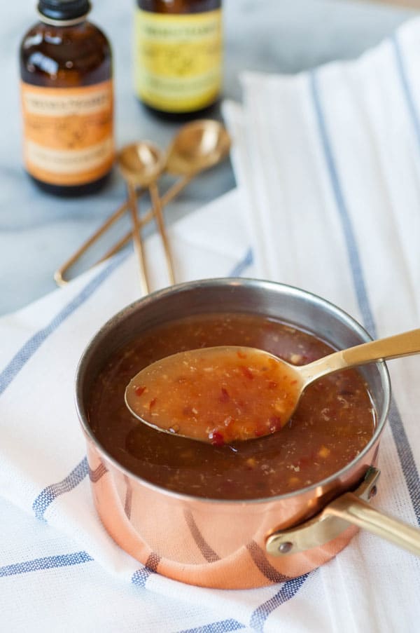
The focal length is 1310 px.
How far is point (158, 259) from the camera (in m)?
0.516
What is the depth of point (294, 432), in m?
0.415
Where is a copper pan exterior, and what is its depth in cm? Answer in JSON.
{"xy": [220, 522], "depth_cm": 38.3}
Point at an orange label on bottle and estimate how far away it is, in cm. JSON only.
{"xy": [68, 133], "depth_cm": 53.2}
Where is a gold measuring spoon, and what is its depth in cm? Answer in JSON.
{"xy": [178, 162], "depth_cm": 57.2}
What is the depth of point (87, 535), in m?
0.414
